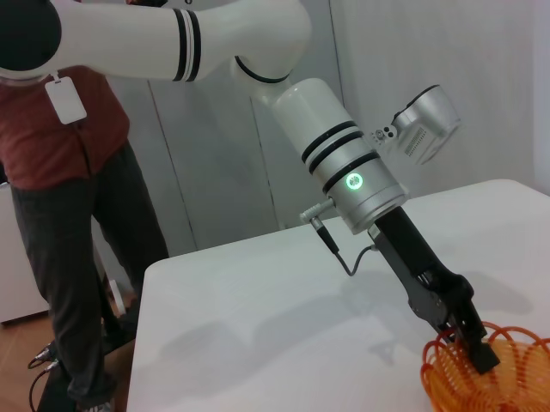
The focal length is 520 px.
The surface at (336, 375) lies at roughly 498 mm from the camera.
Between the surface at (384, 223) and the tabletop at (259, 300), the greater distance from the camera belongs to the tabletop at (259, 300).
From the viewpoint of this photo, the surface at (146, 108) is 1981 mm away.
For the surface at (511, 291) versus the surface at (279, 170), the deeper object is the surface at (279, 170).
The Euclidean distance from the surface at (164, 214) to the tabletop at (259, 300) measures 1583 mm.
